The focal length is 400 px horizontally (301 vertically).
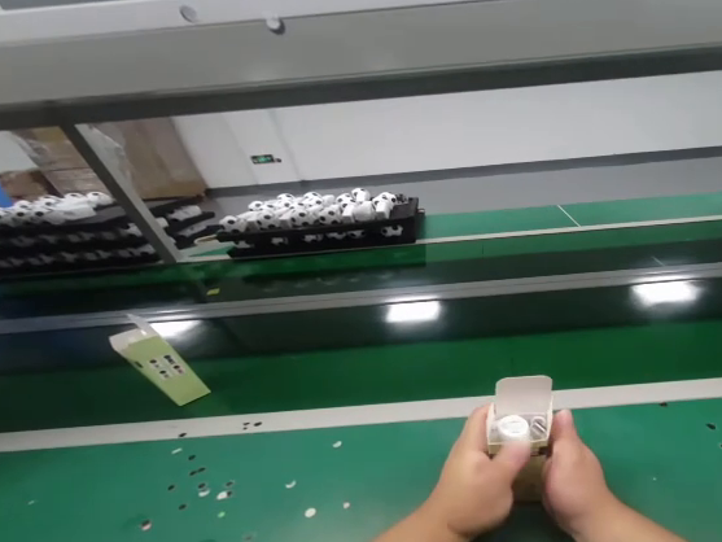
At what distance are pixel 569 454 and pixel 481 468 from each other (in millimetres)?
73

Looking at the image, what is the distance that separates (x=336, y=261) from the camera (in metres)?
1.348

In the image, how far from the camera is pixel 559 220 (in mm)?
1236

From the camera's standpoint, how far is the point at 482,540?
31.0 cm

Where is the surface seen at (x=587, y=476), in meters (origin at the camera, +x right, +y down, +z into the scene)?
(0.169, 0.210, 0.252)

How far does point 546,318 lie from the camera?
1509 millimetres

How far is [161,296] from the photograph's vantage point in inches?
61.03

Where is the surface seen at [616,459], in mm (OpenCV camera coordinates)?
(266, 265, 344)

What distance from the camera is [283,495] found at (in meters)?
0.432

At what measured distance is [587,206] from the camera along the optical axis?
1258mm

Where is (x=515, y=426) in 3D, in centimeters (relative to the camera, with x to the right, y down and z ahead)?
(12.6, 17.4, 30.3)

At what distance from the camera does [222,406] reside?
148.7 cm

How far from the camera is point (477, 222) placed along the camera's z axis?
1374 mm
